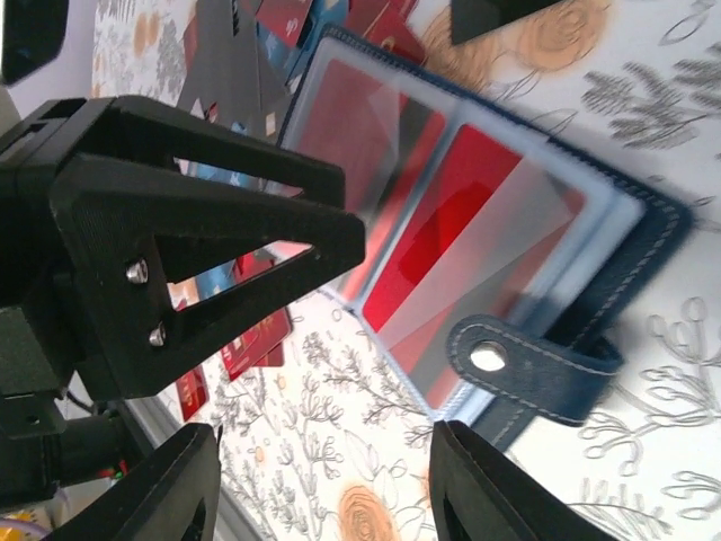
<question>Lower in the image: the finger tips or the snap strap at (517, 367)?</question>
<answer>The finger tips</answer>
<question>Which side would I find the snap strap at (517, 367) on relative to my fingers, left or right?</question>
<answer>Right</answer>
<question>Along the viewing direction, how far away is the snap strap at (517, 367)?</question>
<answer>5.2 inches</answer>
